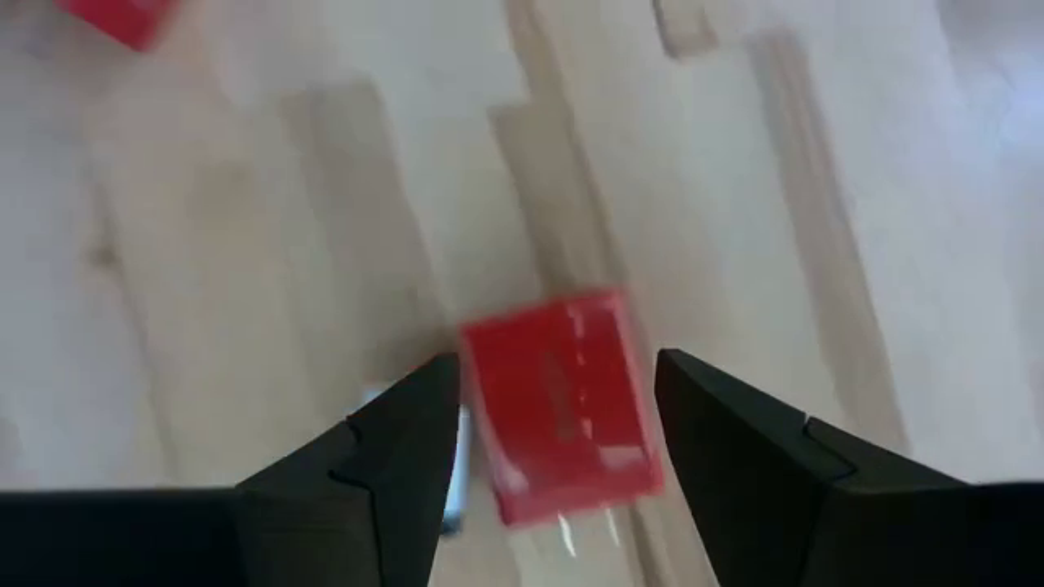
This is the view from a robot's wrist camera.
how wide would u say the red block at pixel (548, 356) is Around 0.042 m.
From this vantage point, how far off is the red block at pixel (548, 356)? Around 0.136 m.
